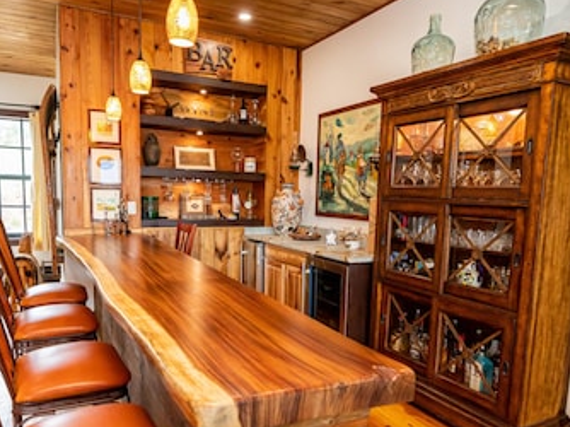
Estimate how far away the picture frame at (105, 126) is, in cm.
396.9
